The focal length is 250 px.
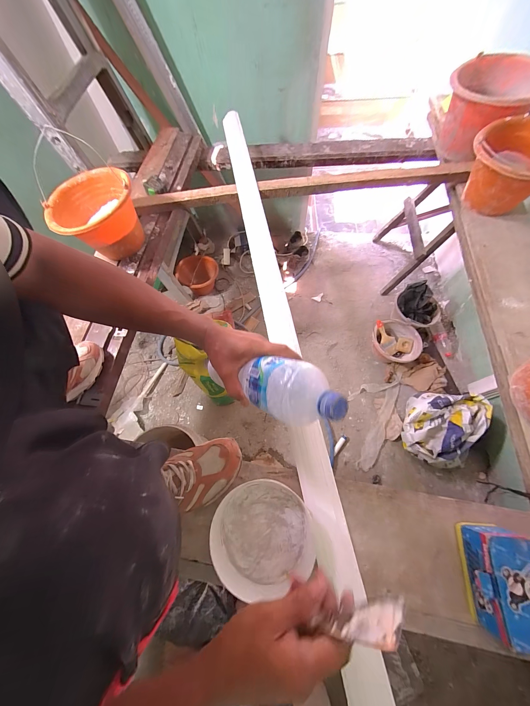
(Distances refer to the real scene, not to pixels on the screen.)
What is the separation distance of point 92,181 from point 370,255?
5.502 ft

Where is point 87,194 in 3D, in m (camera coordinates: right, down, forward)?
(-0.564, -0.503, 0.785)

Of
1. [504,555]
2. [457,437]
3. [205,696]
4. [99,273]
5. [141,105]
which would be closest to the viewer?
[205,696]

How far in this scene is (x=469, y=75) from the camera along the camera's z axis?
81.8 cm

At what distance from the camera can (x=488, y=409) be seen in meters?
1.068

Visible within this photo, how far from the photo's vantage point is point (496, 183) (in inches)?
27.87

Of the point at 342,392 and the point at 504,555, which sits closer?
the point at 504,555

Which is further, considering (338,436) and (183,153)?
(338,436)

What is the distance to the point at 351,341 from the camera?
1512mm

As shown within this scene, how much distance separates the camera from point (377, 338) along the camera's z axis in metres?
1.381

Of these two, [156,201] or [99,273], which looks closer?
[99,273]

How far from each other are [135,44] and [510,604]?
2.059m

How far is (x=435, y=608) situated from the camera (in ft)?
1.394

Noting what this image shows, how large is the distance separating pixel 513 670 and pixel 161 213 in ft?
7.406

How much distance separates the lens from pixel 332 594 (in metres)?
0.273

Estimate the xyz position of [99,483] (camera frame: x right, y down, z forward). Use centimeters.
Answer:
(-8.0, 6.3, 11.9)

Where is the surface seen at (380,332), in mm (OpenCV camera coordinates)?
(637, -115, 1367)

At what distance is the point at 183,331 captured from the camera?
387 mm

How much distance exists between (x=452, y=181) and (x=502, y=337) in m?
0.594

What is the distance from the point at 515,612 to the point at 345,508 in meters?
0.256

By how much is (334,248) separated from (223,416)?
4.696 ft

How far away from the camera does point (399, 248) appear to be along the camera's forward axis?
1.805 metres

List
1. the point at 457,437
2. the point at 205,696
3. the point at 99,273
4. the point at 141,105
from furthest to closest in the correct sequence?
1. the point at 141,105
2. the point at 457,437
3. the point at 99,273
4. the point at 205,696
